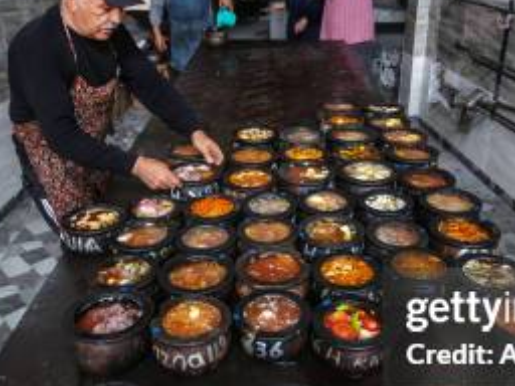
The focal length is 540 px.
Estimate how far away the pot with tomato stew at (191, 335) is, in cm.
155.9
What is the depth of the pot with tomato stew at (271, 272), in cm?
188.1
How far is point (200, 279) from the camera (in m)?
1.876
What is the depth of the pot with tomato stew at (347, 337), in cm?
158.6
